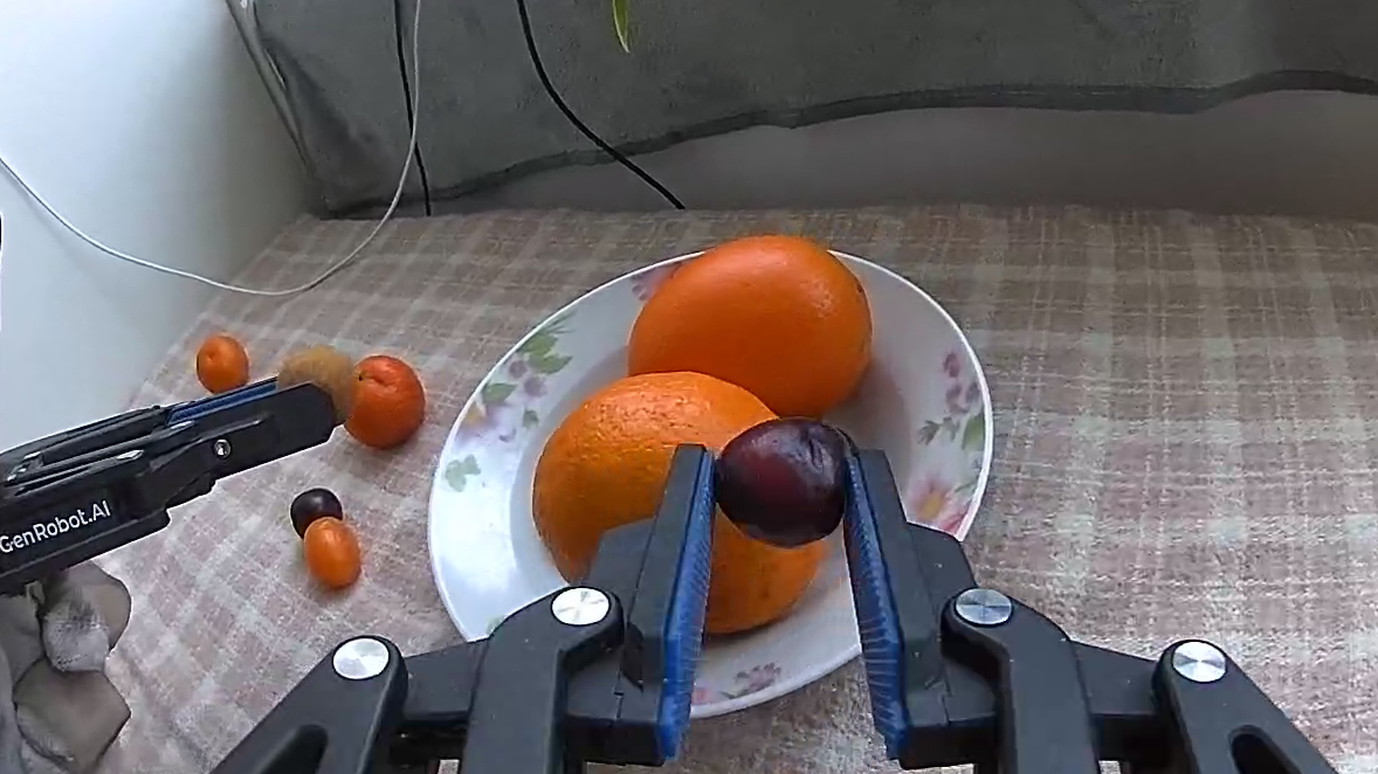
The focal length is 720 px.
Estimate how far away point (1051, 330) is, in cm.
25.3
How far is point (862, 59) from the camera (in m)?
0.333
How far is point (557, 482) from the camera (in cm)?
15.7
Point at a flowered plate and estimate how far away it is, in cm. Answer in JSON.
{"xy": [948, 367], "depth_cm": 21.3}
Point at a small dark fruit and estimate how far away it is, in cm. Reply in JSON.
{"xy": [315, 508], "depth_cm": 24.1}
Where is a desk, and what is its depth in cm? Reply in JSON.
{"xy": [1293, 367], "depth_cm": 20.6}
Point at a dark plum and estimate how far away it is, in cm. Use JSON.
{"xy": [780, 478], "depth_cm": 10.9}
